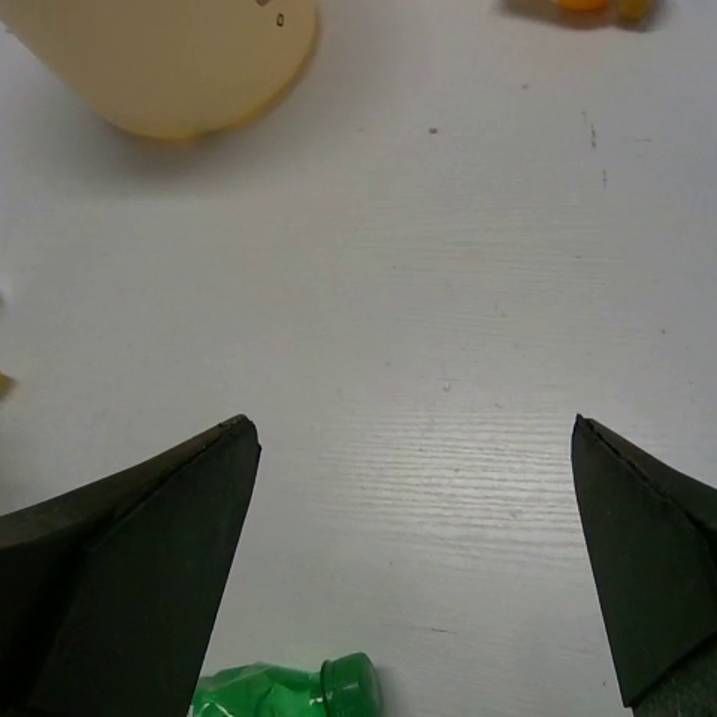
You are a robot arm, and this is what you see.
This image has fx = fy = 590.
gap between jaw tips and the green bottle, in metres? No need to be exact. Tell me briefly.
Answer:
Looks like 0.18 metres.
